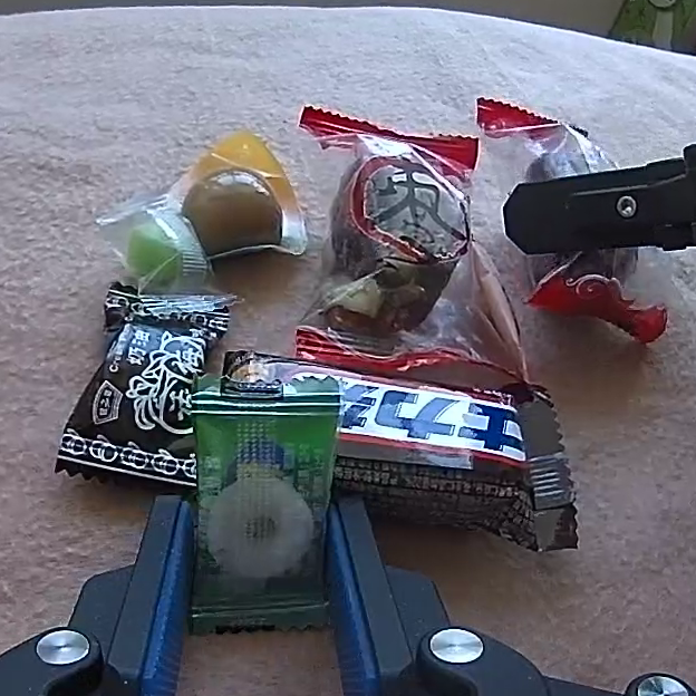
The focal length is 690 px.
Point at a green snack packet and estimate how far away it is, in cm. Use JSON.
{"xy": [262, 437], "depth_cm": 10.8}
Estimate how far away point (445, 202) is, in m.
0.161
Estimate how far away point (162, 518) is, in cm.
11.0
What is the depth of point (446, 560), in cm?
12.9
